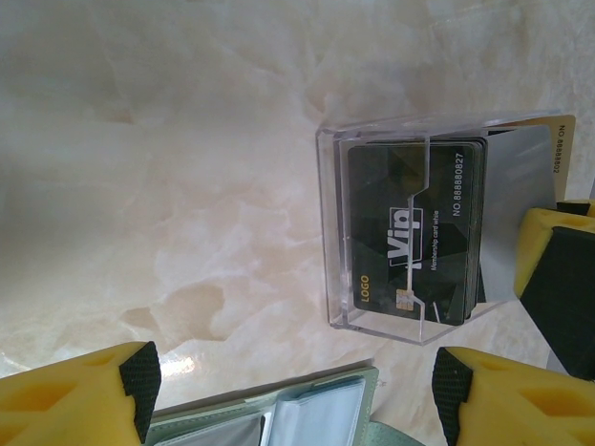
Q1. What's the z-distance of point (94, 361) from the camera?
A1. Around 7.8 centimetres

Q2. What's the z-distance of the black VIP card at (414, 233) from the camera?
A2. Around 16.8 centimetres

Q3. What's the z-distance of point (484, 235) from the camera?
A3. Around 16.7 centimetres

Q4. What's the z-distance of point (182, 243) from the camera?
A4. Around 14.0 centimetres

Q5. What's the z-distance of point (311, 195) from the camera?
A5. Around 17.9 centimetres

